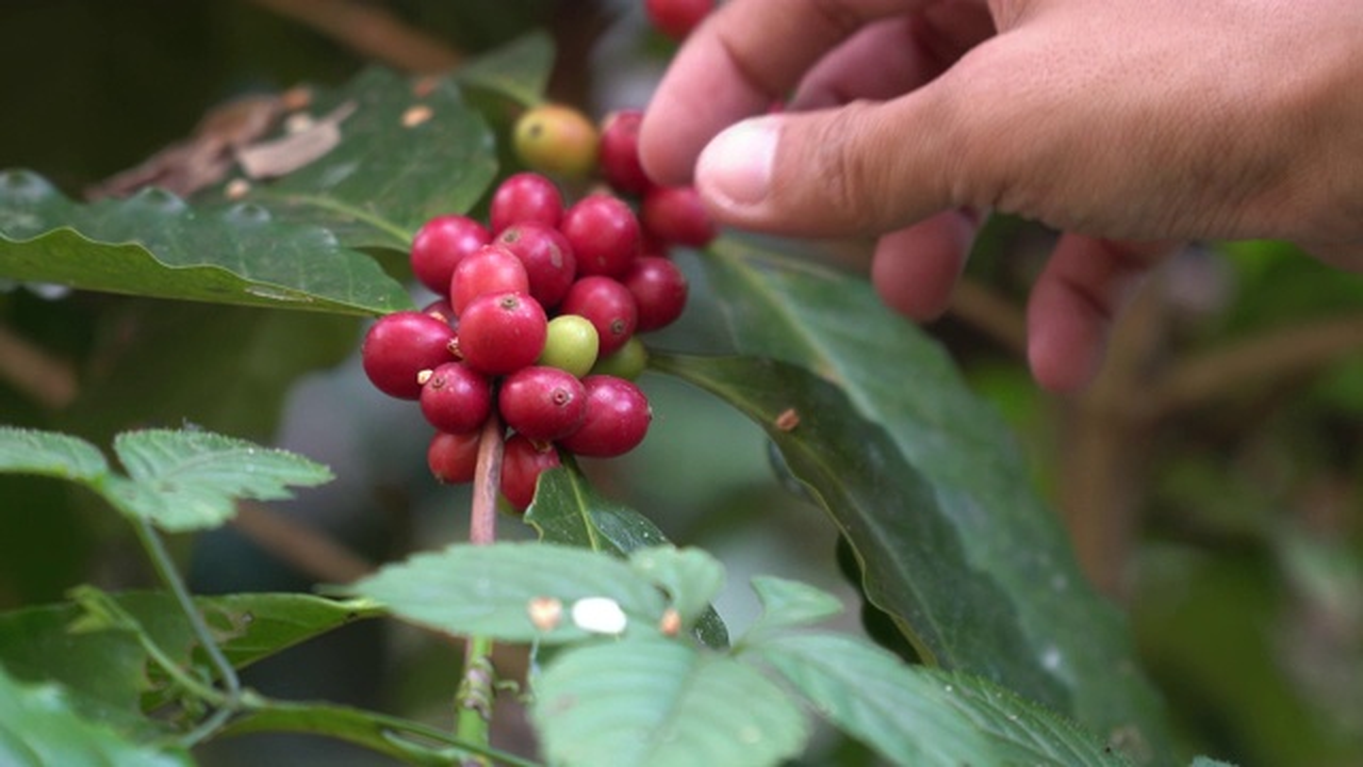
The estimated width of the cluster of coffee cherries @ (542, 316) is 5 cm.
